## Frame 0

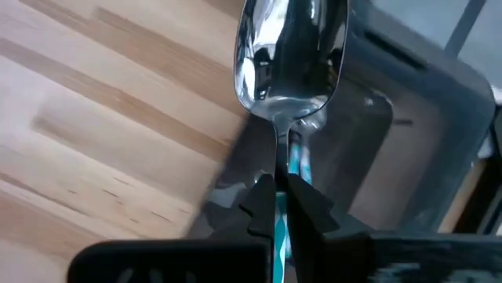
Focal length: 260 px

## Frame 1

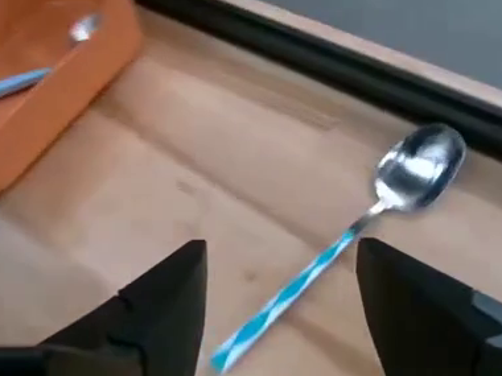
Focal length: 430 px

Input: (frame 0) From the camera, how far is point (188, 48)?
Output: 8.5 in
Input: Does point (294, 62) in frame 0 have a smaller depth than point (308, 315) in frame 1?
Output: yes
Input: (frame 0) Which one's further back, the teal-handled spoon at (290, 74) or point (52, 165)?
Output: point (52, 165)
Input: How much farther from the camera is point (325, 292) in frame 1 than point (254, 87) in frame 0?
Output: 4.9 in
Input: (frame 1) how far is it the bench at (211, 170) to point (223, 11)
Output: 4.9 in
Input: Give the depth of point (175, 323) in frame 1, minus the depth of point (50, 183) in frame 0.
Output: -5.3 in
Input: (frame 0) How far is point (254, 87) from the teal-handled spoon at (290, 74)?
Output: 0.6 in
